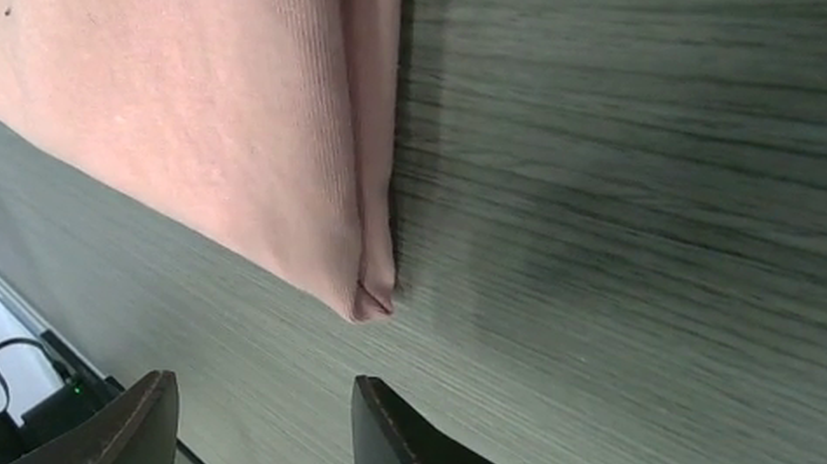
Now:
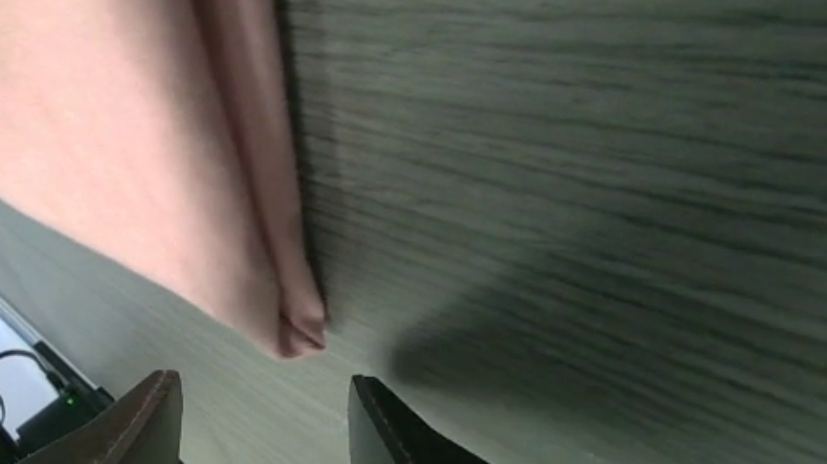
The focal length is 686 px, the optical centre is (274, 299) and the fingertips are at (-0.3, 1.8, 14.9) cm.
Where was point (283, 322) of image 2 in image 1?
[358, 284]
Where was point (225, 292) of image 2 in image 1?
[313, 249]
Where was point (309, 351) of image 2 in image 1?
[378, 316]
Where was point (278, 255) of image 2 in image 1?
[366, 216]
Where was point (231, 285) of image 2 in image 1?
[320, 241]
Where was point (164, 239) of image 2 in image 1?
[254, 197]
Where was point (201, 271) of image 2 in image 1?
[290, 228]
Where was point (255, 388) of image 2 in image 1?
[297, 365]
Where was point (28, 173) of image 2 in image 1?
[118, 133]
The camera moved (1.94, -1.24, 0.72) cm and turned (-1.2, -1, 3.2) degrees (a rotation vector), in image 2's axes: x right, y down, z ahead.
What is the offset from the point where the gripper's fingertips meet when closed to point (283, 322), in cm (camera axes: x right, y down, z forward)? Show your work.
Same point in image 1: (358, 284)
Lens distortion: small
Without the rotation = (358, 284) rotated by (1.2, 1, -3.2) degrees = (369, 265)
Disparity in x = 369 - 283 = 86 px
Pixels from centre = 369 - 274 = 95 px
Depth = (focal length * move right - pixels from centre * move ahead) / disparity = (686 * 1.94 - 95 * 0.72) / 86 = (1330.84 - 68.4) / 86 = 1262.44 / 86 = 14.7 cm
Right of the camera = (x - centre x) * depth / focal length = (283 - 274) * 14.7 / 686 = 0.2 cm
Down from the camera = (y - centre y) * depth / focal length = (322 - 299) * 14.7 / 686 = 0.5 cm
From the fingertips = (right, down, depth) - fingertips = (0.2, 0.5, 14.7) - (-0.3, 1.8, 14.9) = (0.5, -1.3, -0.2) cm
Would closing now pinch that exact spot? maybe
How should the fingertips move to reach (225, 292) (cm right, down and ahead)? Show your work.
Same point in image 1: (313, 249)
Lens distortion: small
Without the rotation = (313, 249) rotated by (1.2, 1, -3.2) degrees = (322, 232)
Disparity in x = 322 - 225 = 97 px
Pixels from centre = 322 - 274 = 48 px
Depth = (focal length * move right - pixels from centre * move ahead) / disparity = (686 * 1.94 - 48 * 0.72) / 97 = (1330.84 - 34.56) / 97 = 1296.28 / 97 = 13.4 cm
Right of the camera = (x - centre x) * depth / focal length = (225 - 274) * 13.4 / 686 = -1.0 cm
Down from the camera = (y - centre y) * depth / focal length = (292 - 299) * 13.4 / 686 = -0.1 cm
From the fingertips = (right, down, depth) - fingertips = (-1.0, -0.1, 13.4) - (-0.3, 1.8, 14.9) = (-0.7, -1.9, -1.5) cm
Would closing now pinch that exact spot? no
